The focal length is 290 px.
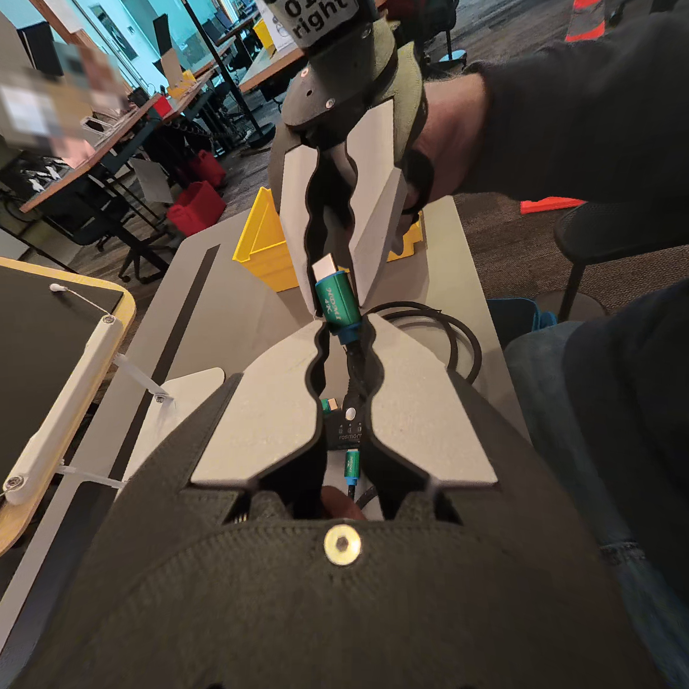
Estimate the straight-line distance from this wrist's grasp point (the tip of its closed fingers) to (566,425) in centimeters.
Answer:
28.2

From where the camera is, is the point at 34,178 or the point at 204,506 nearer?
the point at 204,506

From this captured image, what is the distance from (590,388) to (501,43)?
3.225 meters

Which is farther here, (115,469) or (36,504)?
(115,469)

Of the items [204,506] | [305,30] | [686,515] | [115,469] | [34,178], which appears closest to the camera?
[204,506]

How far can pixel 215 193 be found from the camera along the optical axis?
2.702m

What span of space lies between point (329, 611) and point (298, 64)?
1.937 meters

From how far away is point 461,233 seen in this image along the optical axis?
17.08 inches

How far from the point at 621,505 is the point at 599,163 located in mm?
273

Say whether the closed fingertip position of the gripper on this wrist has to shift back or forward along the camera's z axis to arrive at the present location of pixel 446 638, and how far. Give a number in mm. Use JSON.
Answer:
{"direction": "back", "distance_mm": 103}

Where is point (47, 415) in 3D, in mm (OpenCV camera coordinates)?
(-310, 74, 301)

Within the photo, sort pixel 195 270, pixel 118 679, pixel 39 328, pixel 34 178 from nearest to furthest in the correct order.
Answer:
pixel 118 679, pixel 39 328, pixel 195 270, pixel 34 178

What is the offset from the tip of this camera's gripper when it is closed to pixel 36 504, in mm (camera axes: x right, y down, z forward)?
(-293, 162, 132)

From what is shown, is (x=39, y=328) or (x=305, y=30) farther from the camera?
(x=39, y=328)

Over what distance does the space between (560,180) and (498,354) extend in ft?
0.551

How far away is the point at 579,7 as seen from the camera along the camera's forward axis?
32.78 inches

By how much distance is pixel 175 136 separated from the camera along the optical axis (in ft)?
9.458

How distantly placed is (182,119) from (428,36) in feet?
7.595

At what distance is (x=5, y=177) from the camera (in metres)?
2.107

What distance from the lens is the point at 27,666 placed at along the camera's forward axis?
0.041 meters

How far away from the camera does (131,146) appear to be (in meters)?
2.076

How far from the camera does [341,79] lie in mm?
157

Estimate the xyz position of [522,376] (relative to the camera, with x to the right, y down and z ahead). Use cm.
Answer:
(21.2, 3.9, 34.3)

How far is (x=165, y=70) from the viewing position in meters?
2.729

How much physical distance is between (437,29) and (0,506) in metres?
2.707

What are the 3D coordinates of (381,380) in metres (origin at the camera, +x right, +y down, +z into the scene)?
(0.011, 0.011, 0.090)

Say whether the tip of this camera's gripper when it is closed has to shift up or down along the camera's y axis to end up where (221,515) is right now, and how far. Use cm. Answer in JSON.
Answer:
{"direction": "down", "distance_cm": 4.4}
